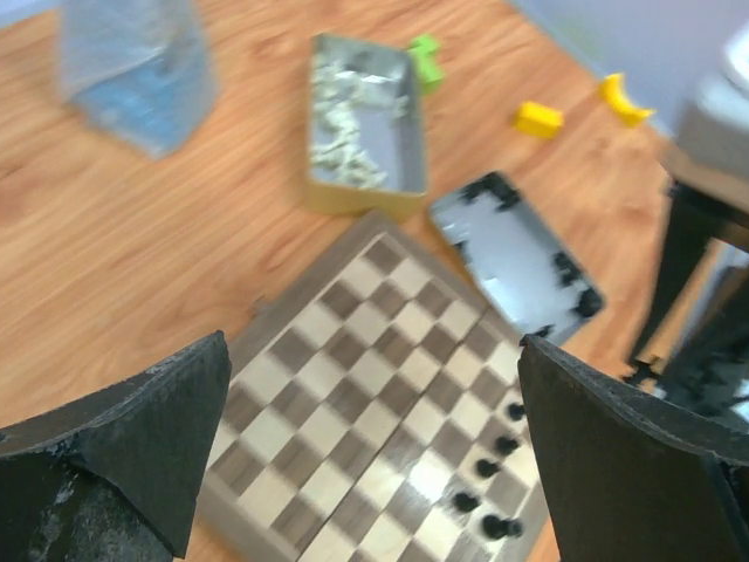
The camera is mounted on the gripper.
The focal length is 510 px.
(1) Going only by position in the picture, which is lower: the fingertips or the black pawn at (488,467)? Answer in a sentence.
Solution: The black pawn at (488,467) is lower in the picture.
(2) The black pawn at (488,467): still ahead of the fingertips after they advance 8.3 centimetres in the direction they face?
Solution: no
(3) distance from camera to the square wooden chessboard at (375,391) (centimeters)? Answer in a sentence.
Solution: From the lens, the square wooden chessboard is about 41.3 centimetres away.
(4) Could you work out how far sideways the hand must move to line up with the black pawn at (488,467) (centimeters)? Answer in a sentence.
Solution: Compared with the fingertips, the black pawn at (488,467) sits off to the side by 9.0 centimetres to the right.
